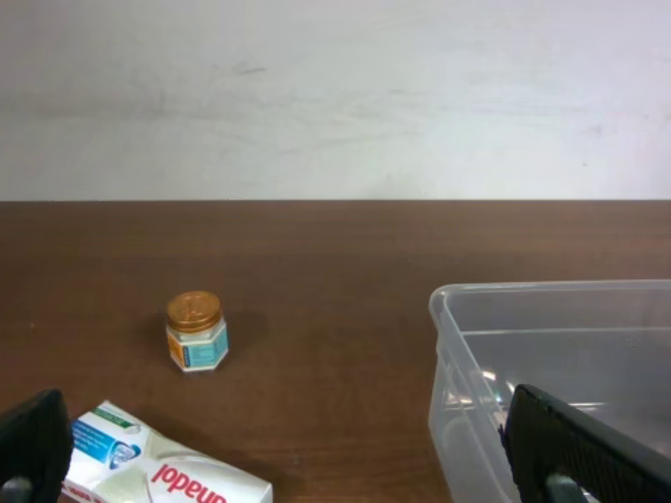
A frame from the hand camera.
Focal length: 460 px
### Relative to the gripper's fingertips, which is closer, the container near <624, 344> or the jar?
jar

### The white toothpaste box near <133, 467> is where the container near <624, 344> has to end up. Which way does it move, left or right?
left

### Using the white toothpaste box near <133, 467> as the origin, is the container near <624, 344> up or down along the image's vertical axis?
up

